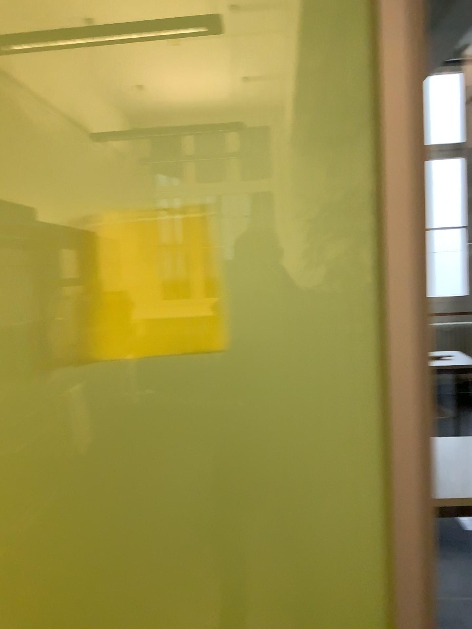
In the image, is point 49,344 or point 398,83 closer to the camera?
point 398,83

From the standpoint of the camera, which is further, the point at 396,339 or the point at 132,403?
the point at 132,403

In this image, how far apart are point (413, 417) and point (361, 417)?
0.07 metres

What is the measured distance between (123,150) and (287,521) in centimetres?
62

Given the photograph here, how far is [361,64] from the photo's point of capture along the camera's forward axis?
2.46ft

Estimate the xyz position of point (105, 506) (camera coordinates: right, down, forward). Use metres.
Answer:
(-0.21, 0.32, 0.84)

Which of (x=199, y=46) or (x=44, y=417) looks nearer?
(x=199, y=46)

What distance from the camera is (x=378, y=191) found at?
764 millimetres

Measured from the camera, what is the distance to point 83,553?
844mm

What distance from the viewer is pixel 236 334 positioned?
0.80 metres

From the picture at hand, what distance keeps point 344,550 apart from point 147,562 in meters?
0.31

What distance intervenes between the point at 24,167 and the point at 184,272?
0.96 feet

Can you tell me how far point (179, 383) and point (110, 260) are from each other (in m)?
0.22

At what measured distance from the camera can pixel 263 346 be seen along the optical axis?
797 millimetres

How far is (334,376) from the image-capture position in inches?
31.0

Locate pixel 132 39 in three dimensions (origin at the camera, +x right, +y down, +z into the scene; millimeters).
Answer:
(-151, -397, 772)

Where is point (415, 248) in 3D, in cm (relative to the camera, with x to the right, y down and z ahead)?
(26, -8, 74)

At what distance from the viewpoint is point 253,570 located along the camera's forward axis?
0.82 meters

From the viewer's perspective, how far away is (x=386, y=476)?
792 mm

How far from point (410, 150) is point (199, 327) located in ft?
1.31

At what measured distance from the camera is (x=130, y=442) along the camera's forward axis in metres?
0.82
